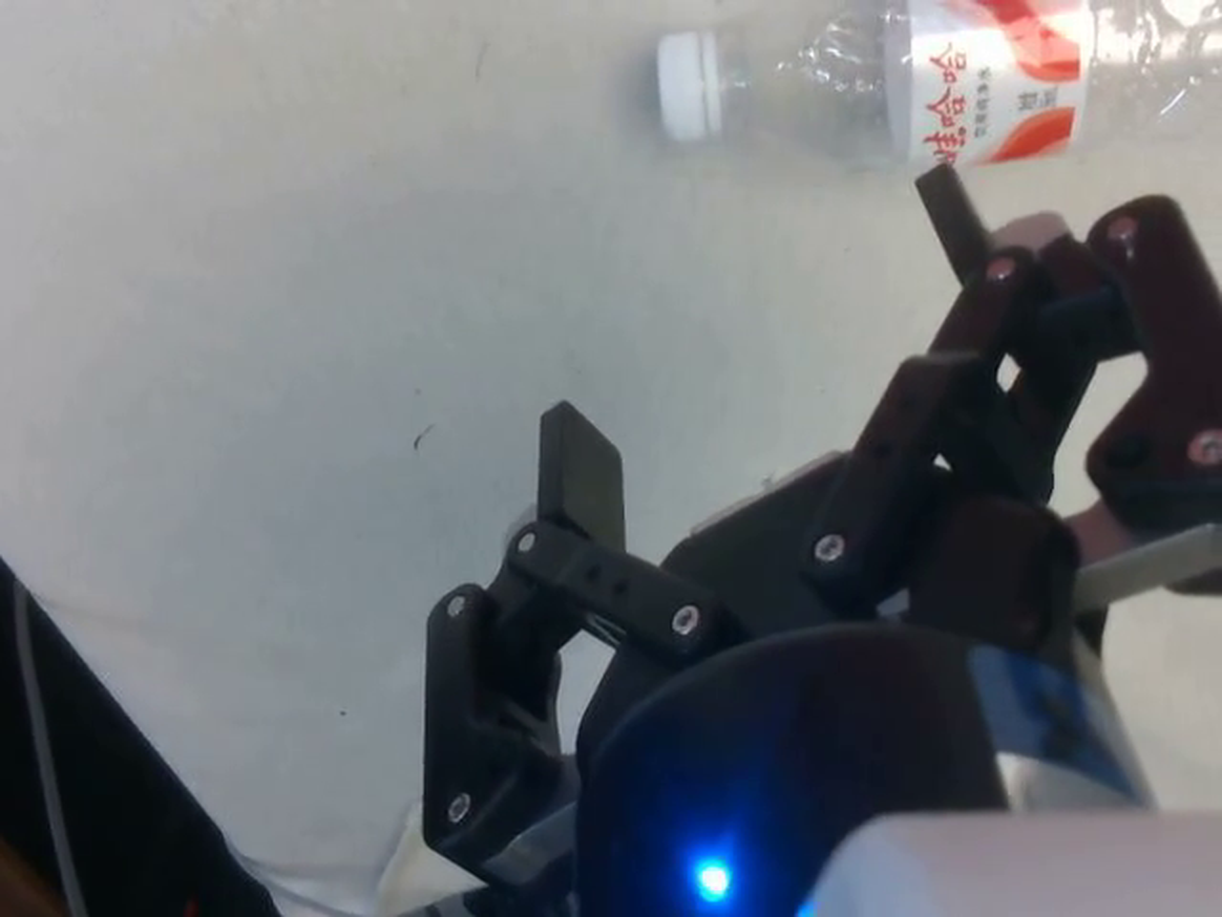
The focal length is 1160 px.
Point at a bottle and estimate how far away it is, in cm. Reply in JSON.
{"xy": [923, 85], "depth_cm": 32.9}
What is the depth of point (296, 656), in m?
0.612
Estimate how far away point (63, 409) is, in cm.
50.6
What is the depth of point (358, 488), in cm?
52.9
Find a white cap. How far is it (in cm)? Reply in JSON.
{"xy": [690, 81], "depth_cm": 35.1}
